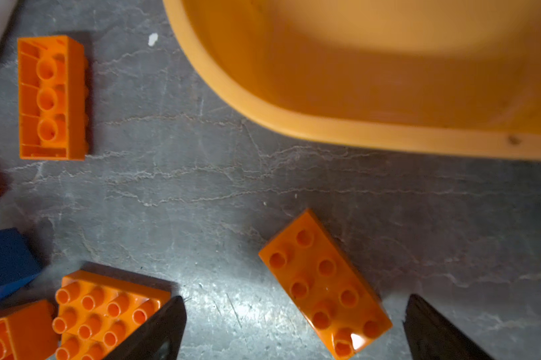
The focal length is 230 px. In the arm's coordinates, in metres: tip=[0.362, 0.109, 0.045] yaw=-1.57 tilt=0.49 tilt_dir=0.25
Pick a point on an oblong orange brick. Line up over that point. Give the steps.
Oblong orange brick: at (325, 286)
Spot straight below the gripper: (292, 297)
Error right in the image ≈ 0.016 m
Error up in the image ≈ 0.004 m
Image right, in the arm's axes = (cos(yaw), sin(yaw)) = (cos(-1.57), sin(-1.57)) = (0.001, -1.000)
Image up, in the arm's axes = (-sin(yaw), cos(yaw)) = (1.000, 0.001)
Move = error right · image right + error up · image up = 0.016 · (0.001, -1.000) + 0.004 · (1.000, 0.001) = (0.004, -0.016) m
Goal = tip + move = (0.362, 0.109) + (0.004, -0.016) = (0.366, 0.093) m
Distance to move = √(0.004² + (-0.016)²) = 0.016 m
Lined up before the move (within 0.02 m)? 0.016 < 0.02, so yes
